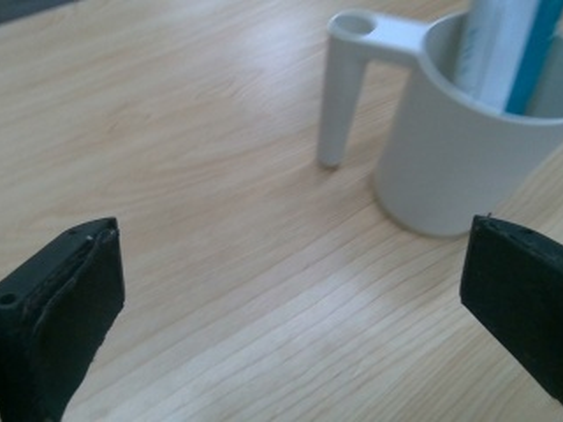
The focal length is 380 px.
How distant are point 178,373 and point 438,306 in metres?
0.142

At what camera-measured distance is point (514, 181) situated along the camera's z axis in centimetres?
18.6

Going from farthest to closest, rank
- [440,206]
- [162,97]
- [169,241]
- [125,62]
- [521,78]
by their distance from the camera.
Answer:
[125,62] > [162,97] > [169,241] > [440,206] > [521,78]

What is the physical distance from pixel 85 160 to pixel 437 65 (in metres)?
0.226

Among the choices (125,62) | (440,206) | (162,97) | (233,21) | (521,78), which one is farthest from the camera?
(233,21)

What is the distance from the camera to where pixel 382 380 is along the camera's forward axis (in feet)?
0.627

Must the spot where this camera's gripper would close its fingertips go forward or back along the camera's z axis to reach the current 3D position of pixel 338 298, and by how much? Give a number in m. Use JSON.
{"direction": "forward", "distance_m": 0.099}

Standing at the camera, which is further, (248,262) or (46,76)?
(46,76)

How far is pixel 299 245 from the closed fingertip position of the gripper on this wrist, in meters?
0.117

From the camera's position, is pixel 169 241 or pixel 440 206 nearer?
pixel 440 206

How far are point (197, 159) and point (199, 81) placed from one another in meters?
0.080

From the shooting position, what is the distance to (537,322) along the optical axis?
0.251ft

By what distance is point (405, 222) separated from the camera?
0.229 metres

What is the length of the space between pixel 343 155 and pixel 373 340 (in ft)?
0.407

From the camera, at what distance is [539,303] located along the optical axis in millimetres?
76

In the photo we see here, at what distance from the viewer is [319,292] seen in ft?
0.703

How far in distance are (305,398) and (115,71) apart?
283 millimetres

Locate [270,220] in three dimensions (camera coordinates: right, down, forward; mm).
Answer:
(-8, 6, 238)

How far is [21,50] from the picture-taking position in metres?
0.319

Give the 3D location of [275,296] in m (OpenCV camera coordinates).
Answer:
(-0.004, 0.047, 0.212)

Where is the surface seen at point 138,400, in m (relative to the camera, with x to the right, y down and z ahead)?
(-0.070, 0.092, 0.180)

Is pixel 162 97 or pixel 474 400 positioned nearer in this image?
pixel 474 400

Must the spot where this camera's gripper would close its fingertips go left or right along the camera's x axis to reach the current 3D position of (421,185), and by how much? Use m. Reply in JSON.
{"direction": "right", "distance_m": 0.071}

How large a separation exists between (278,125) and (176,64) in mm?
110

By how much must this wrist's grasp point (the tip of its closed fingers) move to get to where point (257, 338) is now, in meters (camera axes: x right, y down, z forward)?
(-0.013, 0.059, 0.085)

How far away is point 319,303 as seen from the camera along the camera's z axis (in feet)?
0.693

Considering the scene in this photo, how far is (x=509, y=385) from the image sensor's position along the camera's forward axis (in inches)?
7.61
